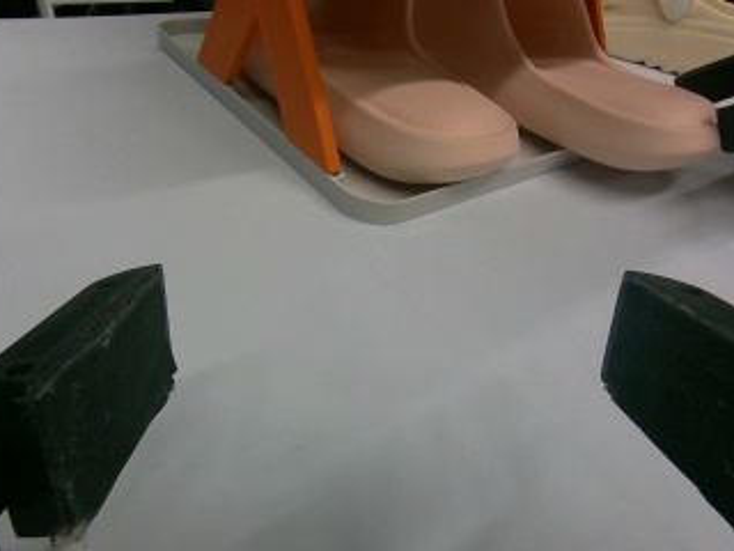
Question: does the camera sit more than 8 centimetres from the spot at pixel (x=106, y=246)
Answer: yes

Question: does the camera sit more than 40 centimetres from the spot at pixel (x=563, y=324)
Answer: no

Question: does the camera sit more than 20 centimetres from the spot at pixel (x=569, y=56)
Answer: yes

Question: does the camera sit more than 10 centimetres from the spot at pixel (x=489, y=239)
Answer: yes

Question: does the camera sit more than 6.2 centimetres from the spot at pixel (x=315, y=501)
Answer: yes

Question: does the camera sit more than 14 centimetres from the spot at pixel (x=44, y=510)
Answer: no

